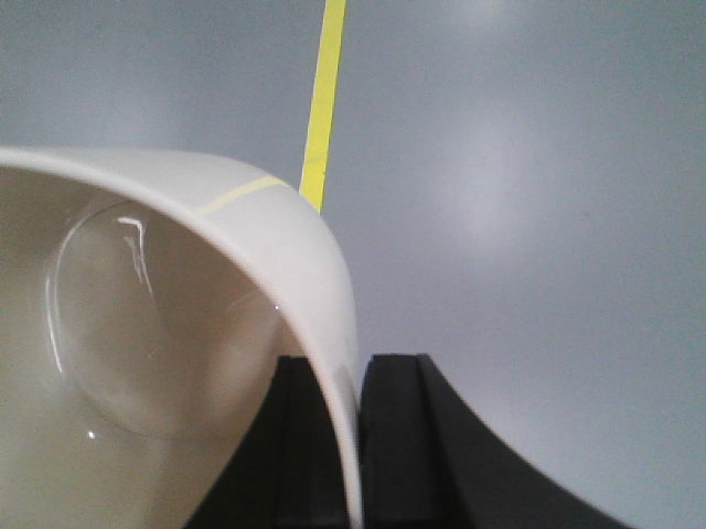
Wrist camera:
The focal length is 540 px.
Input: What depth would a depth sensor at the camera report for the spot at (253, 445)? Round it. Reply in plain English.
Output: Looks like 8 centimetres.
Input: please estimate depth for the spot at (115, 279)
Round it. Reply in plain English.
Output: Close to 18 centimetres.
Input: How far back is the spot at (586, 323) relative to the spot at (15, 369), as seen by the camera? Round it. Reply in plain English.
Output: 95 centimetres more distance.
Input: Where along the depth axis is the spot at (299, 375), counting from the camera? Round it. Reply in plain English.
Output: About 10 centimetres.
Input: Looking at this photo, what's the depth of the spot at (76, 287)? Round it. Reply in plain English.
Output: It's roughly 18 centimetres from the lens.
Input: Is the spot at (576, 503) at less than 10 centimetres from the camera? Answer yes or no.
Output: yes
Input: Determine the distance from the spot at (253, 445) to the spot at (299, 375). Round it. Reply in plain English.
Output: Somewhere around 2 centimetres.
